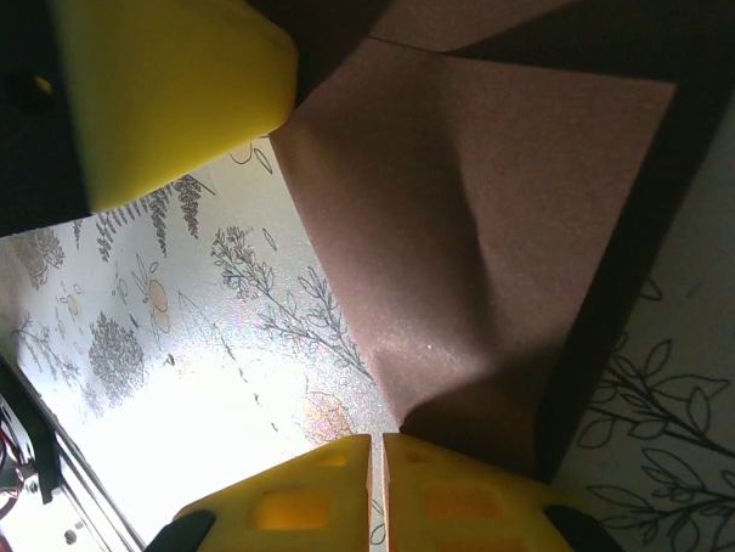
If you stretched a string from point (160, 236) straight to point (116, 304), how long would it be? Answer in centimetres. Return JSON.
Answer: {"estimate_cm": 5.1}
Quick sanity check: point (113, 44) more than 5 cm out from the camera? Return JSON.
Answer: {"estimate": true}
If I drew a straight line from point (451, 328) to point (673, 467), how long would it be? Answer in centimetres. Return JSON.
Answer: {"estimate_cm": 3.6}
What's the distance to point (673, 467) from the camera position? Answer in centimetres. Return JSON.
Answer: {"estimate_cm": 6.4}
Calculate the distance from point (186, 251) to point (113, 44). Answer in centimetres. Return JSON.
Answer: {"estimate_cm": 7.6}
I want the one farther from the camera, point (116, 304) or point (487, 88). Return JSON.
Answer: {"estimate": "point (116, 304)"}
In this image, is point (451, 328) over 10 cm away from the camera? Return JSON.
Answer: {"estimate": false}
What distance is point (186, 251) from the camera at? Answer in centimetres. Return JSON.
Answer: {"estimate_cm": 13.1}
